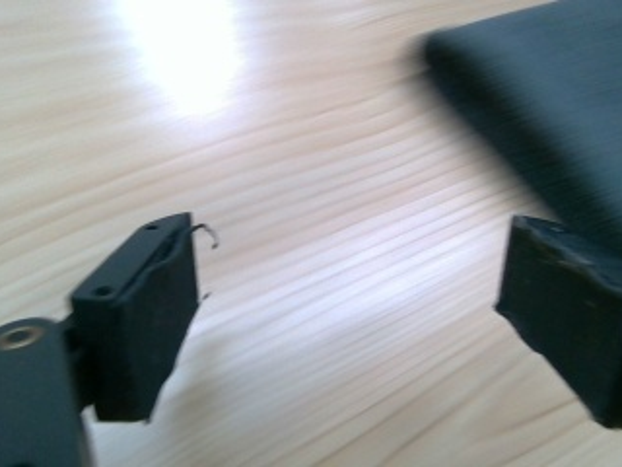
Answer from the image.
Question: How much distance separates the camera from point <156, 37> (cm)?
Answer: 19.3

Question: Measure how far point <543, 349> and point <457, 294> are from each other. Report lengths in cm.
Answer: 5.9

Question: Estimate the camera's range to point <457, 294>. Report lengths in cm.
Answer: 14.0

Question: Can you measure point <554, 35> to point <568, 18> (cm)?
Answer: 2.1

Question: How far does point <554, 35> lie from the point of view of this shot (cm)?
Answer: 19.5

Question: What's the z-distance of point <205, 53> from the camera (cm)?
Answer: 19.1

